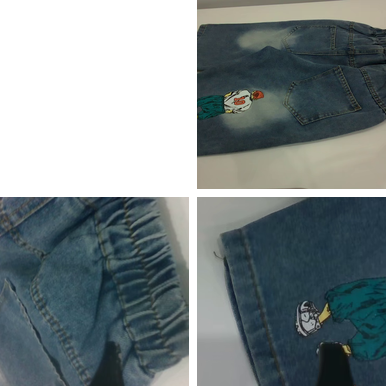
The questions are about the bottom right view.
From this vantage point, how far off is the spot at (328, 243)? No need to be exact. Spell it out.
thirty centimetres
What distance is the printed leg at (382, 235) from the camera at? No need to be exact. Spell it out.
thirty-one centimetres
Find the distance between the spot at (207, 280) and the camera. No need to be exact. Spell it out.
twenty-nine centimetres
